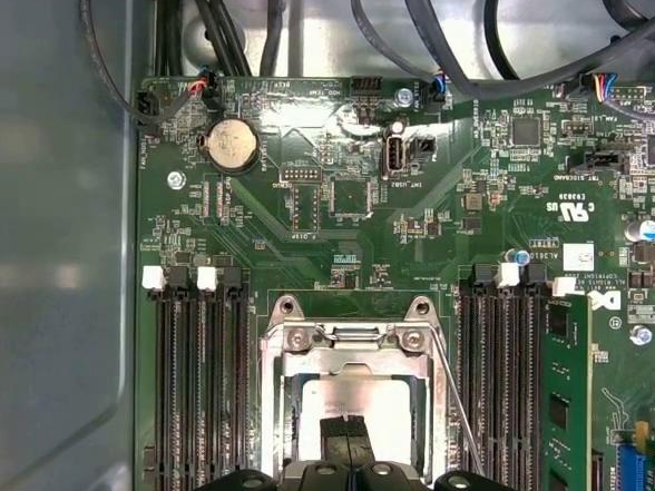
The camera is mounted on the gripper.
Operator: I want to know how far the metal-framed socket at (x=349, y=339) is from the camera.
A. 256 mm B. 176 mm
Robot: B
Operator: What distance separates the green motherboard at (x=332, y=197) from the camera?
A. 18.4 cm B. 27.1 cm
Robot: A
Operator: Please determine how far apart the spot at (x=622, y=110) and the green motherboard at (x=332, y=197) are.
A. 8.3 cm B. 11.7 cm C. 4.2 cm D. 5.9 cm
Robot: B
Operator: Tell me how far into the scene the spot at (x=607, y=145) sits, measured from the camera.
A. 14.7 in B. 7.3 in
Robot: B
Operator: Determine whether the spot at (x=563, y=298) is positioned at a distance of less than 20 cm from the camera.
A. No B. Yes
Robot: B
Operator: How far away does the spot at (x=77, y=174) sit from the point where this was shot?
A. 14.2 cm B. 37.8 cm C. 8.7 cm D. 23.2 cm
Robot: A
